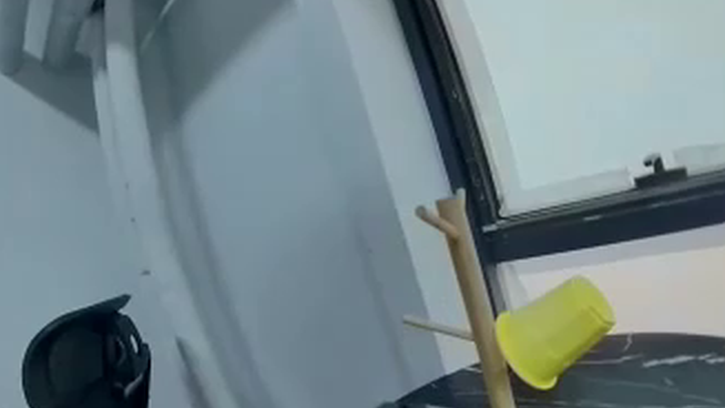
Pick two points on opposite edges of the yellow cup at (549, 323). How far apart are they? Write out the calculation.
Actual size ~ 5.8 cm
Edges: (530, 304), (582, 356)
Size in the image = sqrt((582 - 530)**2 + (356 - 304)**2) = 74 px
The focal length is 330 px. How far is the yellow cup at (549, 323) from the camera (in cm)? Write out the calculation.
Distance = focal length * actual size / size in the image = 330 * 5.8 / 74 = 25.9 cm
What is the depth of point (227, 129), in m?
0.82
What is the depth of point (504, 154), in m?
0.84
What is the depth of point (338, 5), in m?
0.56
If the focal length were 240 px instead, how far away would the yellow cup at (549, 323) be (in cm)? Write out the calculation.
Distance = focal length * actual size / size in the image = 240 * 5.8 / 74 = 18.8 cm
